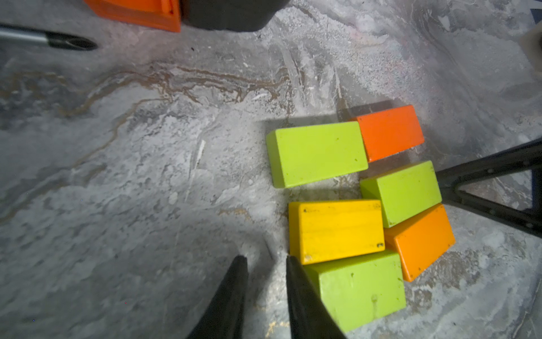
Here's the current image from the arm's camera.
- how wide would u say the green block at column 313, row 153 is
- That'd be about 28 millimeters.
